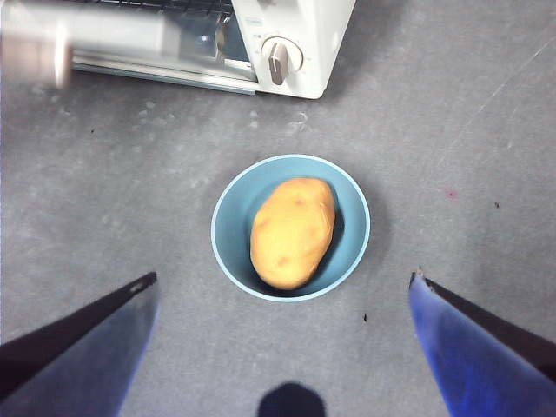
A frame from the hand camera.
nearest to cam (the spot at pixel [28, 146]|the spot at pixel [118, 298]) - the spot at pixel [118, 298]
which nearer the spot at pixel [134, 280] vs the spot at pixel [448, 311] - the spot at pixel [448, 311]
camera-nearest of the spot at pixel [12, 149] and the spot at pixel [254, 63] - the spot at pixel [254, 63]
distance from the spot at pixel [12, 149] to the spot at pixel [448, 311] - 0.486 m
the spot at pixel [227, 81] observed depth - 0.394 m
